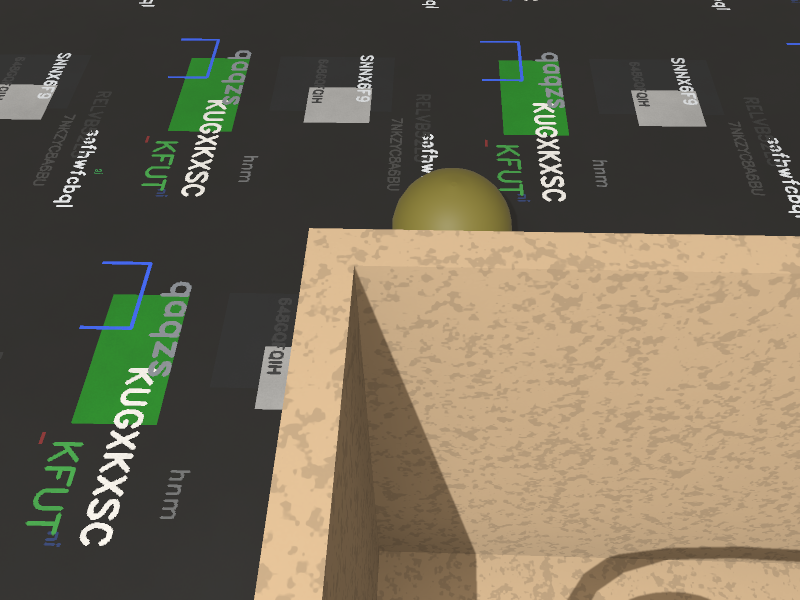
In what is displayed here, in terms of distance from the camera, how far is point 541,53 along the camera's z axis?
0.523 meters

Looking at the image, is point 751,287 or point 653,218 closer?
point 751,287

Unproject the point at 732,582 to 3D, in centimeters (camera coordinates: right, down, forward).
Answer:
(12.5, 10.6, 30.5)

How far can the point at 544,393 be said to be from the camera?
22.3cm

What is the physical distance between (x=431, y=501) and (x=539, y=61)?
33.5 centimetres

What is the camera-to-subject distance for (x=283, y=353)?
1.239ft

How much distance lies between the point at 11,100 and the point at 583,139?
34.8cm

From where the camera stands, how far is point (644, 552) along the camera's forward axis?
12.05 inches

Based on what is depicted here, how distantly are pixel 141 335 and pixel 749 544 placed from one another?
275 mm

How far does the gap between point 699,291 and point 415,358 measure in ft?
0.235

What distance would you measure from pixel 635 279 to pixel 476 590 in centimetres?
16.7

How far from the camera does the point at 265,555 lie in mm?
142

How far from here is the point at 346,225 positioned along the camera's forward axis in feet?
1.408

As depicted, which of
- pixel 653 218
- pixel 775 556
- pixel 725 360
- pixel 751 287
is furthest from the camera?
pixel 653 218

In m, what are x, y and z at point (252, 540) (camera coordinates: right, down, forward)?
(-0.058, 0.095, 0.321)

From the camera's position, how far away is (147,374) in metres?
0.371

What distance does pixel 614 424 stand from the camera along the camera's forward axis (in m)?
0.235

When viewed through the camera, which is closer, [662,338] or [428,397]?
[662,338]

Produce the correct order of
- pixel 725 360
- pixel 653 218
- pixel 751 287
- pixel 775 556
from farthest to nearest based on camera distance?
pixel 653 218
pixel 775 556
pixel 725 360
pixel 751 287

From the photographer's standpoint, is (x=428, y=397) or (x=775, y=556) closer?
(x=428, y=397)

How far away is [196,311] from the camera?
15.52 inches

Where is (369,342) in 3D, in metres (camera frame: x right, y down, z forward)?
(-0.008, 0.011, 0.208)
